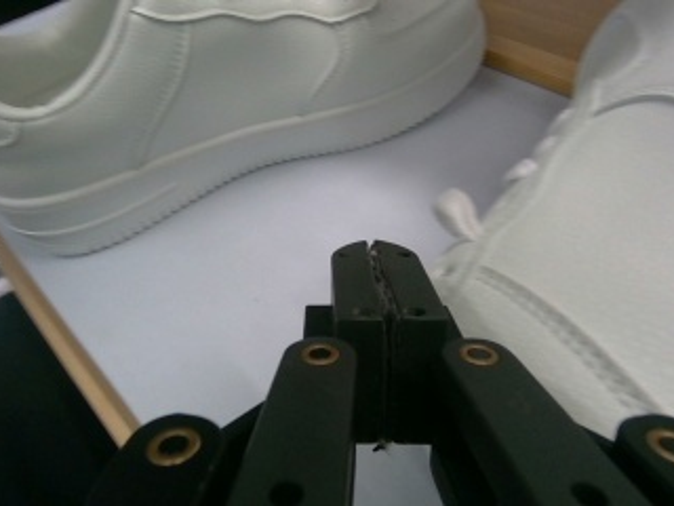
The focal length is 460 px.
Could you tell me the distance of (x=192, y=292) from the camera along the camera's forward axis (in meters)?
0.205

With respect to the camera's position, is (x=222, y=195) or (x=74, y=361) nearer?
(x=74, y=361)

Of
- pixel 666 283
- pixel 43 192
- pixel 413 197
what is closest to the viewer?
pixel 666 283

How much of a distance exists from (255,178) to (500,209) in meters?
0.153

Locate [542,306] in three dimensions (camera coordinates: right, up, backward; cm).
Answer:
(4.2, -1.1, -9.3)

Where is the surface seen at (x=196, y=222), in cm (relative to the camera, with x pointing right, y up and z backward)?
(-7.1, 1.5, -23.0)

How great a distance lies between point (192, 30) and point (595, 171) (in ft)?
0.496

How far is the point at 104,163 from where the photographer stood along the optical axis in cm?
19.2

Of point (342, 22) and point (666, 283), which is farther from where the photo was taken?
point (342, 22)

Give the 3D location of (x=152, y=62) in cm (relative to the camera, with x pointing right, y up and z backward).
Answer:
(-7.1, 7.4, -17.6)

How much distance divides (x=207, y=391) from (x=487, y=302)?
0.397 ft

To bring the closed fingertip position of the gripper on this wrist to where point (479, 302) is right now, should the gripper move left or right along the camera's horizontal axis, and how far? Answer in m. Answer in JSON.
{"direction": "right", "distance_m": 0.022}

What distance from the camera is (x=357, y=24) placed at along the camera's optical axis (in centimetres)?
21.1

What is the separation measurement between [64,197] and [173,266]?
0.179 feet

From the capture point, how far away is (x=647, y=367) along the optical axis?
79 mm

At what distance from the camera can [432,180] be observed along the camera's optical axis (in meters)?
0.233

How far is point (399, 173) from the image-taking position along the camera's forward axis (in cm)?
23.8

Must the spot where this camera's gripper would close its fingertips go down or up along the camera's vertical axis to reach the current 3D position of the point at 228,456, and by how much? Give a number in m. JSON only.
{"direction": "down", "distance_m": 0.019}

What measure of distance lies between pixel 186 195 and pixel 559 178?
0.173 meters

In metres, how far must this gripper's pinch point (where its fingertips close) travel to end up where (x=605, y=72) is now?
0.106

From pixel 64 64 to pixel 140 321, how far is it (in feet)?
0.487

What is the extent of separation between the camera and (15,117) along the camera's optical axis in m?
0.166

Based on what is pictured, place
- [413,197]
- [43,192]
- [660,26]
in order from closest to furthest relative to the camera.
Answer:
[660,26] < [43,192] < [413,197]

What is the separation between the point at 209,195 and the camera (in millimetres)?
241

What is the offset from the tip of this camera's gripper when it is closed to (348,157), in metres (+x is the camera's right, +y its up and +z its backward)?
(-0.001, 0.058, -0.137)

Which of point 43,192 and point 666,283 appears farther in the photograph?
point 43,192

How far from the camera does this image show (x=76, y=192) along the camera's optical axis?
0.196 metres
